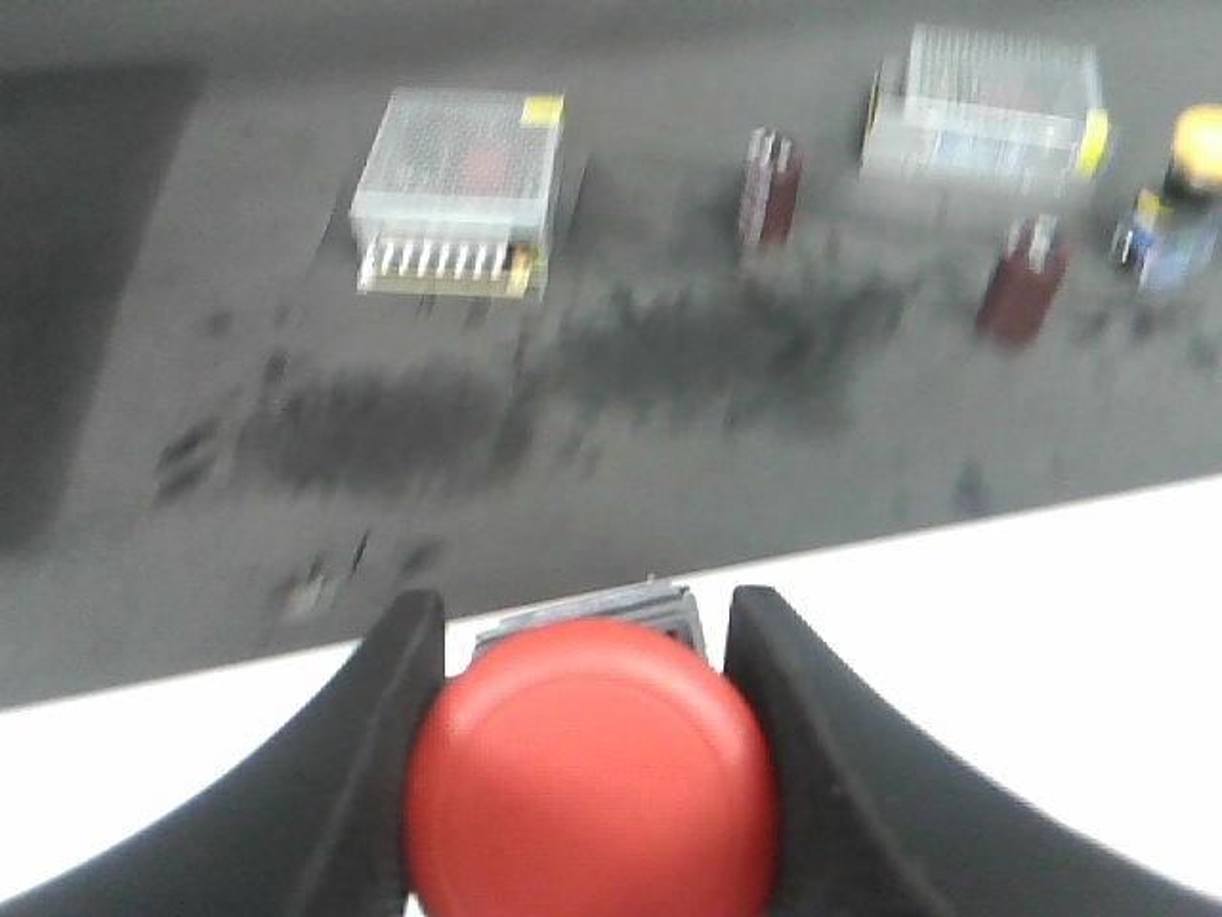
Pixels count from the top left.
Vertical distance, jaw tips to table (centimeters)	21
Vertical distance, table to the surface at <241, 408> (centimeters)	0
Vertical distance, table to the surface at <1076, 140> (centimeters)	3
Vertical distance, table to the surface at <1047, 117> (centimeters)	4
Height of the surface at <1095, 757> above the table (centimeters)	0
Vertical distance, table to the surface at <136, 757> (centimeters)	2
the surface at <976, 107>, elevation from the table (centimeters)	4
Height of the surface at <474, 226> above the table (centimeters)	3
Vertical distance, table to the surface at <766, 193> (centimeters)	3
